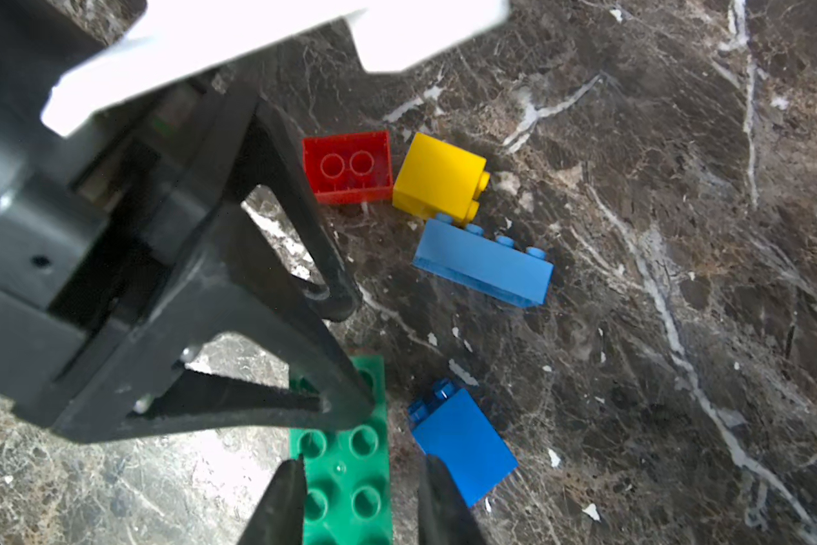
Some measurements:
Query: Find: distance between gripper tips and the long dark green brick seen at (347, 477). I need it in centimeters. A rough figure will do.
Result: 4
